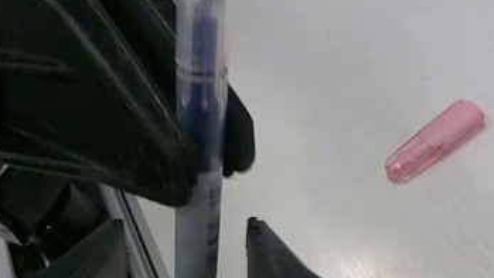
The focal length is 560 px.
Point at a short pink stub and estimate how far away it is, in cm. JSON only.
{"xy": [463, 119], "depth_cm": 42.4}
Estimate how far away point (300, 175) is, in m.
0.469
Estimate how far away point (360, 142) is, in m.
0.463
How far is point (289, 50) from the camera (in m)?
0.560
